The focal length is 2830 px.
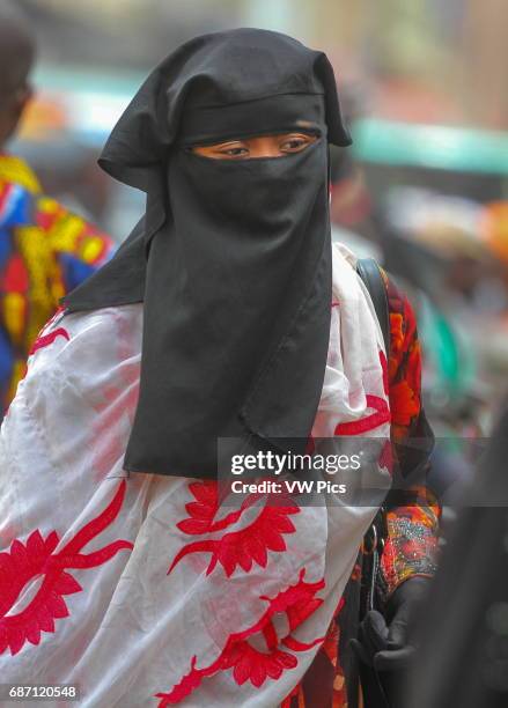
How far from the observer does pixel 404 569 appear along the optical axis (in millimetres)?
4945

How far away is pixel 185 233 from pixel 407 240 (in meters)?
7.72

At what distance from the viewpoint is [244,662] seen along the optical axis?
4.66m

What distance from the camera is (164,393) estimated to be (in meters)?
4.69

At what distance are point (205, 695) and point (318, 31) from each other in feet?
66.2

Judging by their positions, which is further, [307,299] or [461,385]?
[461,385]

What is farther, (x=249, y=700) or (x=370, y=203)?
(x=370, y=203)

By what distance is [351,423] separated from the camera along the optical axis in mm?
4805

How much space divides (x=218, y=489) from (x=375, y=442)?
31 centimetres

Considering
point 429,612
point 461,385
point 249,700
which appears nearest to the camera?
point 429,612

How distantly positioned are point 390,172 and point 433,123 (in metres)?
4.42

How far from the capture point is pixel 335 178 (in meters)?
10.0

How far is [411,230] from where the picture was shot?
52.4 ft

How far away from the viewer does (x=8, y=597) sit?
4883 millimetres

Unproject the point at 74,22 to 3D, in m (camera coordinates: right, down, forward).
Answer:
(-1.53, -2.84, 24.19)

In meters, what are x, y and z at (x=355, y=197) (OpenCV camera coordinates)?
(0.39, -0.60, 10.86)

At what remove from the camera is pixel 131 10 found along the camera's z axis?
80.6 ft

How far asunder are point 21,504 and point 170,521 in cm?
33

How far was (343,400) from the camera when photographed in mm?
4758

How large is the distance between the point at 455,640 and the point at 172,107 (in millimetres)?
1919

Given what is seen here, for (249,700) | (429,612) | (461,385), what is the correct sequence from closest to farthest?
1. (429,612)
2. (249,700)
3. (461,385)

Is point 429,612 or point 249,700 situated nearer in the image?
point 429,612

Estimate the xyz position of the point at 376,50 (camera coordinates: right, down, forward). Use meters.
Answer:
(1.08, -2.66, 24.80)
